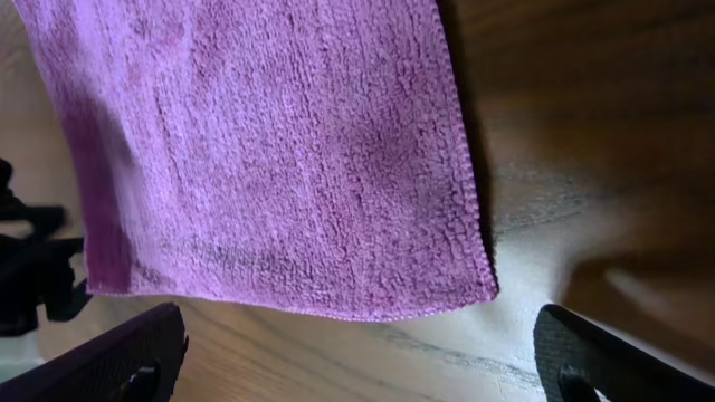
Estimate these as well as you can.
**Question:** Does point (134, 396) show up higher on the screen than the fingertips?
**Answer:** No

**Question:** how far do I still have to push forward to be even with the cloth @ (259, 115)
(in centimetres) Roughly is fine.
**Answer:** 8 cm

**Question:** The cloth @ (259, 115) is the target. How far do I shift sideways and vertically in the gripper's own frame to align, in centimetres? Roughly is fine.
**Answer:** Left by 4 cm; up by 4 cm

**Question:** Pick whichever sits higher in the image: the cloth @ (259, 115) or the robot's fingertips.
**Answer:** The cloth @ (259, 115)

